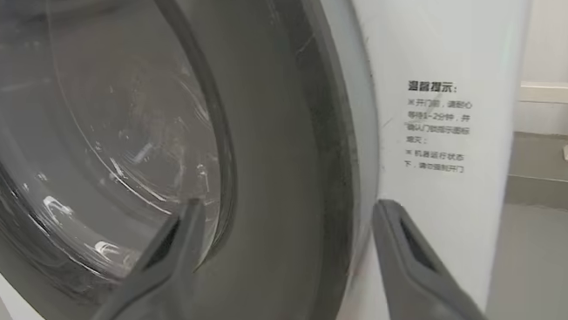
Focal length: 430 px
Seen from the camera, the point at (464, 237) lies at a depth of 8.4 inches.
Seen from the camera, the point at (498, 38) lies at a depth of 6.9 inches.
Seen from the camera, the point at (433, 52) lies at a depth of 7.5 inches.
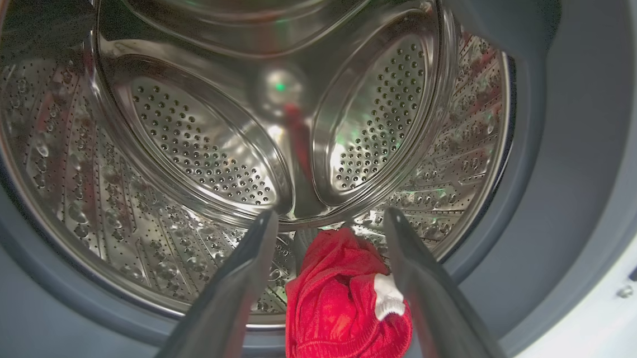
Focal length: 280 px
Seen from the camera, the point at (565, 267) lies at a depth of 4.4 inches.
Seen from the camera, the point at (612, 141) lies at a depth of 3.1 inches.
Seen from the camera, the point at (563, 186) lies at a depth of 4.1 inches.
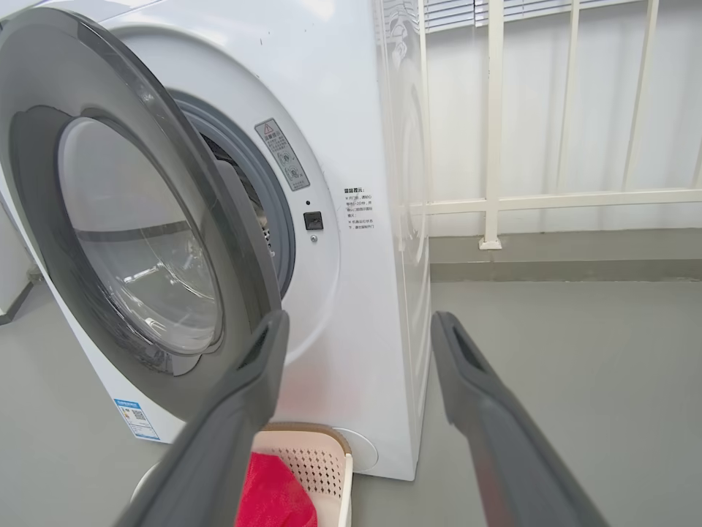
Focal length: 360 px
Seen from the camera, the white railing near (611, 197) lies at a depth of 42.5 inches.
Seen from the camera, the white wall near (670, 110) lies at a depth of 39.7 inches.
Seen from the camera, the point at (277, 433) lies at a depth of 21.9 inches.
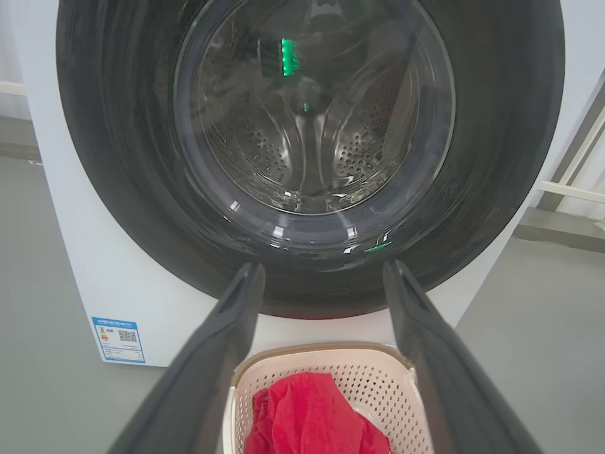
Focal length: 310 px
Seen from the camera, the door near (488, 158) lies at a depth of 12.1 inches.
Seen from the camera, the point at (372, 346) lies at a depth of 19.8 inches.
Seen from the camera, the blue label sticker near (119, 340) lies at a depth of 20.2 inches.
